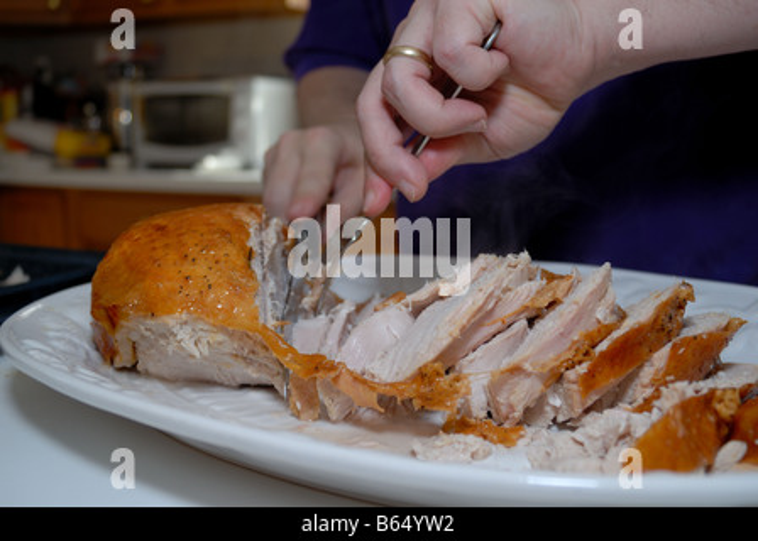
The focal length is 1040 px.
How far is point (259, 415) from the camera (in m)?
0.970
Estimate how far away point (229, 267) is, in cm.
102.0
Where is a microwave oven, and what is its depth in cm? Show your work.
Position in the image: (210, 122)
Endpoints: (132, 131), (295, 110)
Span in pixels = sqrt((295 - 132)^2 + (131 - 110)^2) = 164 px
Actual span ≈ 44.0 cm
Depth = focal length * actual span / span in pixels = 1040 * 44.0 / 164 = 279.0 cm
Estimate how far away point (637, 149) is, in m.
1.381
